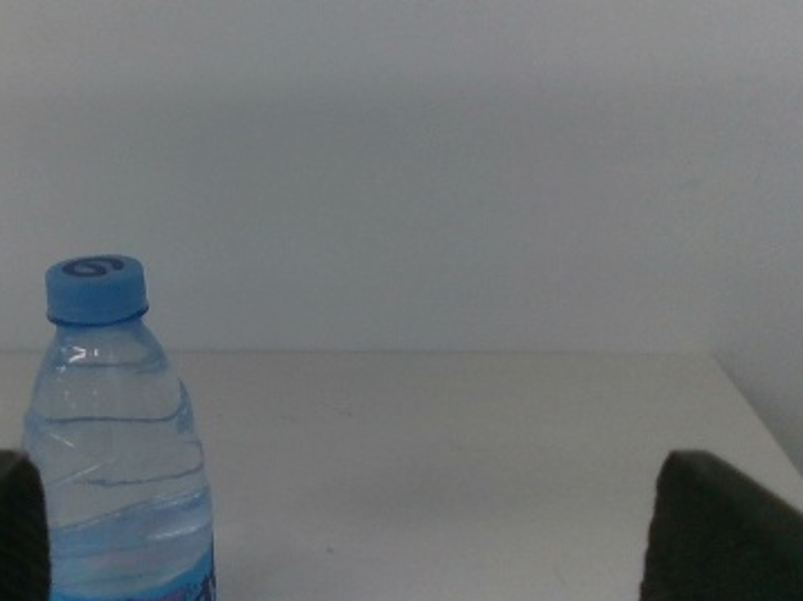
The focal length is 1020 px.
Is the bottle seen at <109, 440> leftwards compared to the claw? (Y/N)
Y
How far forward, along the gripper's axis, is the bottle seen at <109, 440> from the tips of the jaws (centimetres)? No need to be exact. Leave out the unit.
18
